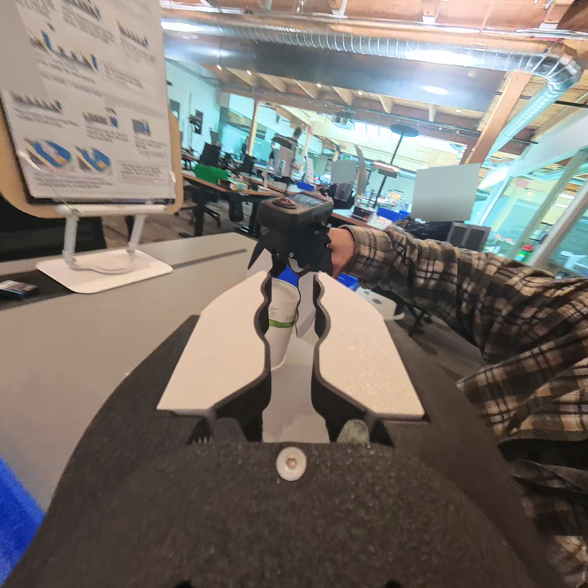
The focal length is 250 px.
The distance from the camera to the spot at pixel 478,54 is 275.1 centimetres.
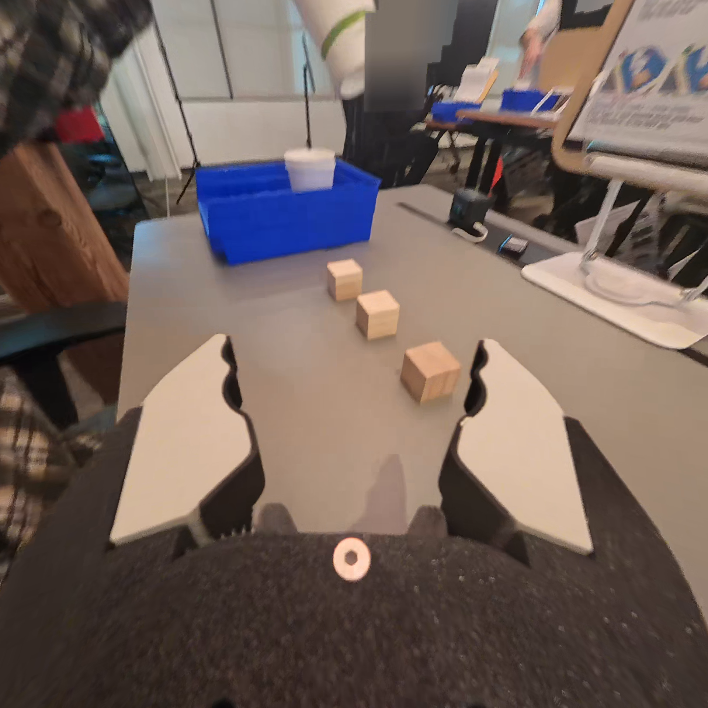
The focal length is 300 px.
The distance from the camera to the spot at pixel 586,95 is 37.7 centimetres.
